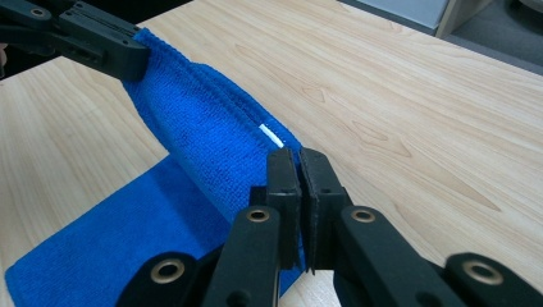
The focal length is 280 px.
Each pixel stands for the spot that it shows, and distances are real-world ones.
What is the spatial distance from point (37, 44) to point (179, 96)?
0.223ft

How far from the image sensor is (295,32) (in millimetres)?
375

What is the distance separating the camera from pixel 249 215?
68 mm

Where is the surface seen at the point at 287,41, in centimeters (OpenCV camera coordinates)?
(2.2, -14.6, 36.2)

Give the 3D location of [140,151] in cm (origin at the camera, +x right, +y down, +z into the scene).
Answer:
(-12.4, -0.2, 26.3)

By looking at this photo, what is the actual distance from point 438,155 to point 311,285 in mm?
156

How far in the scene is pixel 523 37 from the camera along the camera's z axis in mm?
1294

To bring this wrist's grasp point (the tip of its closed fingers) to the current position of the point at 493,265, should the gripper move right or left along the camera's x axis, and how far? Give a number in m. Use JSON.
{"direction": "right", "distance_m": 0.035}

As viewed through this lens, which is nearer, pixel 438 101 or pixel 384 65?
pixel 438 101

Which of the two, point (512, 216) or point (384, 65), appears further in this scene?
point (384, 65)

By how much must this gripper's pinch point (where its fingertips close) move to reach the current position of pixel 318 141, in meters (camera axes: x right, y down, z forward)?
(0.035, -0.018, 0.145)

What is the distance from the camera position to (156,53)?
0.484ft

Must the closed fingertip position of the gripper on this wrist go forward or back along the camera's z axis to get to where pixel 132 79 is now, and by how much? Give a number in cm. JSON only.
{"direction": "forward", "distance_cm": 3.7}

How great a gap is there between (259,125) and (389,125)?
18.5cm

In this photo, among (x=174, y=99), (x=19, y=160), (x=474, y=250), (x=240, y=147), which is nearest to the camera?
(x=240, y=147)

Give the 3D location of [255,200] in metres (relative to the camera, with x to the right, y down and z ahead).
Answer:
(-0.005, 0.014, 0.082)

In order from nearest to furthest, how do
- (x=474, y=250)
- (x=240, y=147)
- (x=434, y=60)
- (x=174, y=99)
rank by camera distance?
(x=240, y=147) → (x=174, y=99) → (x=474, y=250) → (x=434, y=60)

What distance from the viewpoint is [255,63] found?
0.34 metres

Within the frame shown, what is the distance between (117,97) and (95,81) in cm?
5.1

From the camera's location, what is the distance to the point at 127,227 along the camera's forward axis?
213 millimetres

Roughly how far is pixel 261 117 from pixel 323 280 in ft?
0.40

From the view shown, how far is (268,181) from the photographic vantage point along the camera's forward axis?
0.08 m

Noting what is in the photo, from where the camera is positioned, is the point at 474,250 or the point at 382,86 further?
the point at 382,86

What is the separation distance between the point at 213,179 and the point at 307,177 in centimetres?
5.2

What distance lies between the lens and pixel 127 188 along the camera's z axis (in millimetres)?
233

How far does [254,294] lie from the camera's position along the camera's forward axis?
4.6 centimetres

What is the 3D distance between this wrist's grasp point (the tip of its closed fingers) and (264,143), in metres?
0.02
